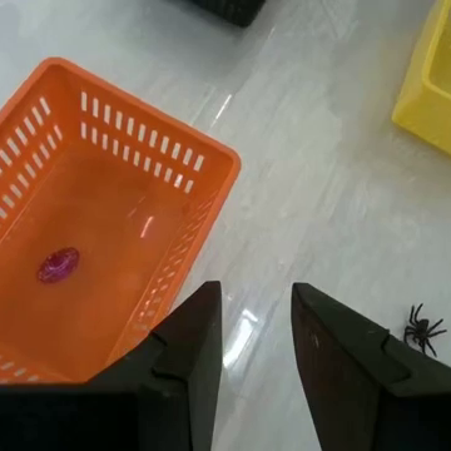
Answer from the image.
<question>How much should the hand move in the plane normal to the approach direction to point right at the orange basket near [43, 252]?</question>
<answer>The sideways and vertical offset from the gripper's axis to the orange basket near [43, 252] is 110 millimetres to the left and 34 millimetres down.</answer>
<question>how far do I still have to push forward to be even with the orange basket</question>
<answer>Measured along the approach axis, the fingertips are short of the orange basket by 112 millimetres.</answer>
